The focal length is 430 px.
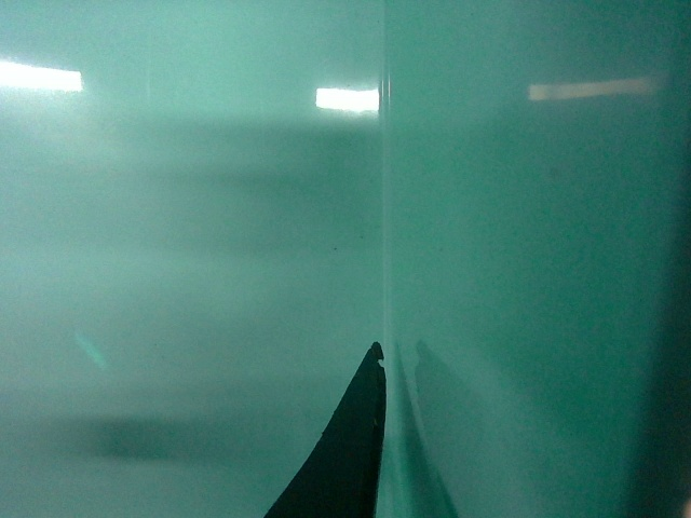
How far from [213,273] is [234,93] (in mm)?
49

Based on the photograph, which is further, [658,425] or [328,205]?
[328,205]

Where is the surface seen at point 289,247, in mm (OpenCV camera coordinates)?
(-18, -6, 121)

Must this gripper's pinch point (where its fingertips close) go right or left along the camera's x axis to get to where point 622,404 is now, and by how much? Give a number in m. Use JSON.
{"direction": "right", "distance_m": 0.021}

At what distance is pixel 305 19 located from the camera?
0.364 ft

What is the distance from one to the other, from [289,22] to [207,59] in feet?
0.077

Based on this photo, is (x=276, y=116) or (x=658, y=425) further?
(x=276, y=116)

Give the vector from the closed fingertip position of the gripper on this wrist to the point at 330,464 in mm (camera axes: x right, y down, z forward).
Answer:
(-13, 9, -31)

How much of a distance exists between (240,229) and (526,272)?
8.2cm

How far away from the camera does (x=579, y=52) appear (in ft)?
0.155

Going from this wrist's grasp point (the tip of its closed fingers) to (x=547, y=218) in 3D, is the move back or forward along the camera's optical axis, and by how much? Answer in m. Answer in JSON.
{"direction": "back", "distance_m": 0.046}

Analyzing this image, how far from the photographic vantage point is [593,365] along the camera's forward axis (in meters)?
0.049

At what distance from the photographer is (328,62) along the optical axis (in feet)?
0.370

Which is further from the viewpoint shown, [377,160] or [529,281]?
[377,160]

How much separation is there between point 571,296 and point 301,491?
49 millimetres

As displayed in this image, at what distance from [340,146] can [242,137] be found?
0.086 ft

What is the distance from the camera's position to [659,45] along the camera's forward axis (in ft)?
0.127

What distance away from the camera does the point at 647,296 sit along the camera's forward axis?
0.047 m

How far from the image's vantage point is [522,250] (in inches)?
2.42

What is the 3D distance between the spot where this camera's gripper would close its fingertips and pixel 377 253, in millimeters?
34

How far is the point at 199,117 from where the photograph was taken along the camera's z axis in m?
0.113

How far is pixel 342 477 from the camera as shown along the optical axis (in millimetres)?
68

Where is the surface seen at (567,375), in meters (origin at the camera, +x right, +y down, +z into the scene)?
(0.026, 0.013, 0.052)

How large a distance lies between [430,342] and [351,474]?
3.3 centimetres

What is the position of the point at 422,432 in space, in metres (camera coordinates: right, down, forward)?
(0.013, 0.030, 0.079)
